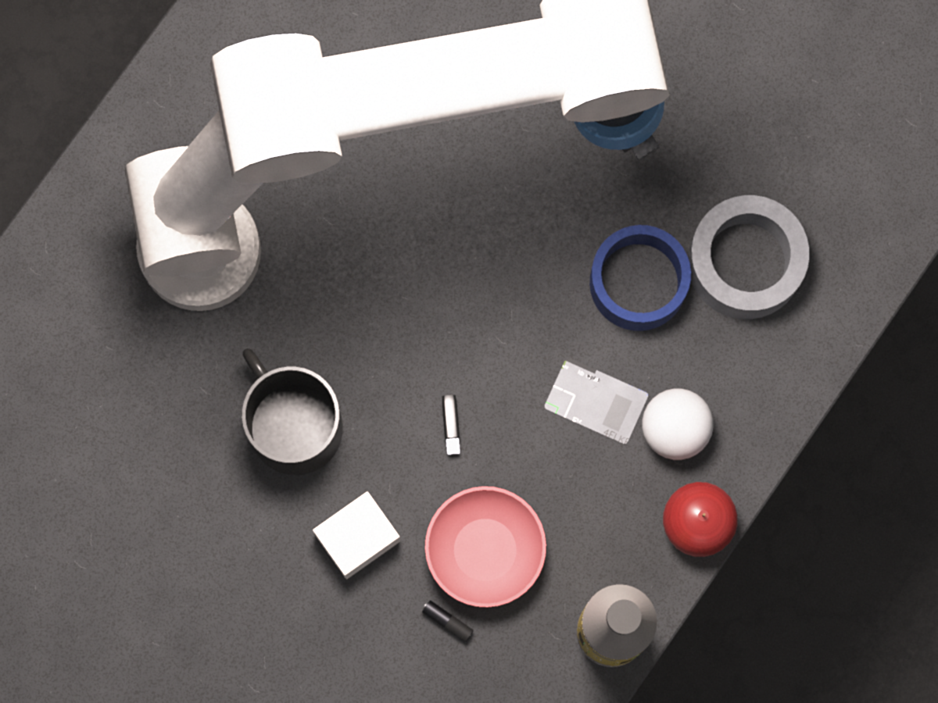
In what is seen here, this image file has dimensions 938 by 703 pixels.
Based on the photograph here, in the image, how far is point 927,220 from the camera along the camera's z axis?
2706 mm

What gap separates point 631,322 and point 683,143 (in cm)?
19.5

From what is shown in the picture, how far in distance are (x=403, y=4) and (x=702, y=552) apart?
610mm

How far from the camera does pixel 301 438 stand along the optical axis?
2663 mm

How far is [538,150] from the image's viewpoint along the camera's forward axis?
271.5 centimetres

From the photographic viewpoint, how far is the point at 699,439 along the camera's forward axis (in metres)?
2.61

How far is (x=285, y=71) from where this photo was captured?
7.220 feet

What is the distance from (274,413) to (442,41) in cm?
54.2

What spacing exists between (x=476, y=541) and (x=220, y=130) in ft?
1.84

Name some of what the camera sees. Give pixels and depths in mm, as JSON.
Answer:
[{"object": "battery", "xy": [447, 621], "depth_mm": 2625}, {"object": "box", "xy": [356, 535], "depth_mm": 2607}]

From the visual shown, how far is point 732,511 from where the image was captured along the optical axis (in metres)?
2.61

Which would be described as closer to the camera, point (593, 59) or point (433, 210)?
point (593, 59)

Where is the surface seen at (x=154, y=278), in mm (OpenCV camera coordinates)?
(-297, -69, 2656)

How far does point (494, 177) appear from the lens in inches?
106.69

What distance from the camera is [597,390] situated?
2.67 m

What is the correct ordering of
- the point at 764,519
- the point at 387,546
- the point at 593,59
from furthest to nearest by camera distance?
the point at 764,519, the point at 387,546, the point at 593,59

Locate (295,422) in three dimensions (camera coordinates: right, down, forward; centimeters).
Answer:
(-16.5, 6.8, 266.5)

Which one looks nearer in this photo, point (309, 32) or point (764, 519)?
point (309, 32)
